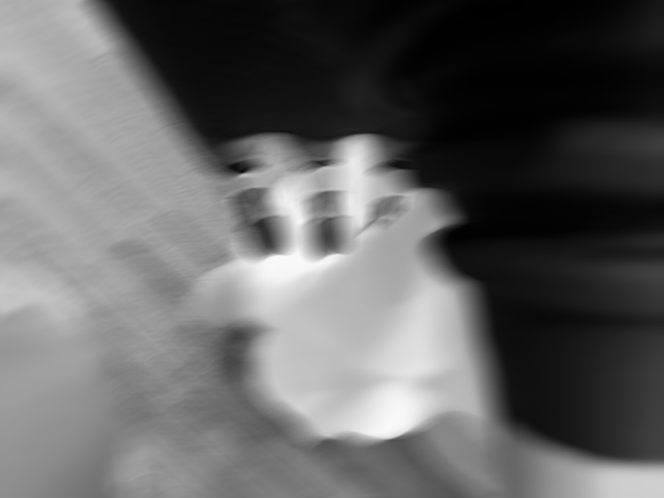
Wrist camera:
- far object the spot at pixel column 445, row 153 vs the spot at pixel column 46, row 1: spot at pixel column 46, row 1
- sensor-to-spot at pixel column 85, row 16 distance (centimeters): 53.7
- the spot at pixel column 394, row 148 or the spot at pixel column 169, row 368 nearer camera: spot at pixel column 394, row 148
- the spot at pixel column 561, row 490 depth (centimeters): 6.5
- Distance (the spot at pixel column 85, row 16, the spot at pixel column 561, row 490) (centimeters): 67.8
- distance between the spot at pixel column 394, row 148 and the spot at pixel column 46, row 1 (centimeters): 61.5
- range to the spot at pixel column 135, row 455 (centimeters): 48.7
